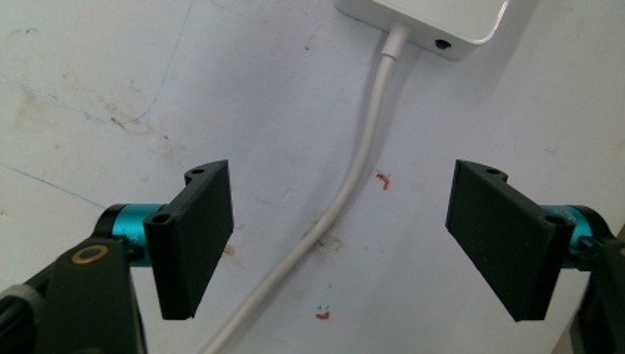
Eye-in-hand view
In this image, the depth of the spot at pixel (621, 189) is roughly nineteen centimetres.
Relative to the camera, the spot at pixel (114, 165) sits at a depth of twenty-one centimetres.
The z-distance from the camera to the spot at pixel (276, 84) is twenty centimetres.
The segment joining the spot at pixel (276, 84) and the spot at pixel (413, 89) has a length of eight centimetres.
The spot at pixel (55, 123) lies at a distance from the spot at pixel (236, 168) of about twelve centimetres.
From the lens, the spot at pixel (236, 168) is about twenty centimetres away.
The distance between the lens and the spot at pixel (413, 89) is nineteen centimetres.
